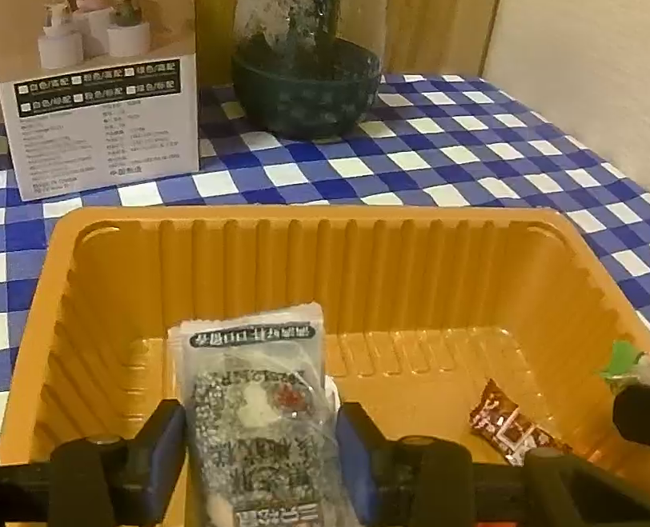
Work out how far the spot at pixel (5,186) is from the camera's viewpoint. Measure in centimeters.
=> 38.7 cm.
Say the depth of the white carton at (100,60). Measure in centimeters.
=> 34.4 cm.
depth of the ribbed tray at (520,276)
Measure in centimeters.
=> 32.5 cm.
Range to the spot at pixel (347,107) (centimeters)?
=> 47.5 cm.
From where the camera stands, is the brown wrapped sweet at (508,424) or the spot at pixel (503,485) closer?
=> The spot at pixel (503,485).
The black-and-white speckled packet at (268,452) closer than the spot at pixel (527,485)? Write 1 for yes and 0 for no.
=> 0
